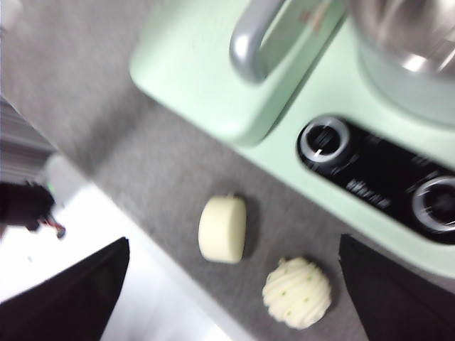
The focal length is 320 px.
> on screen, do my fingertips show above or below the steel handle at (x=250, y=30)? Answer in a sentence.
In the picture, the fingertips are below the steel handle at (x=250, y=30).
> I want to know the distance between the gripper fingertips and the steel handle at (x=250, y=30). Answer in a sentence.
The steel handle at (x=250, y=30) sits 16.3 cm from the gripper's fingertips.
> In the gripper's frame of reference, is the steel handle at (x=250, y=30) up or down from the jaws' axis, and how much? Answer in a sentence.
In the gripper frame, the vertical correction needed to align with the steel handle at (x=250, y=30) is 8.2 cm up.
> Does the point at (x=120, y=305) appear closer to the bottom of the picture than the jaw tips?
Yes.
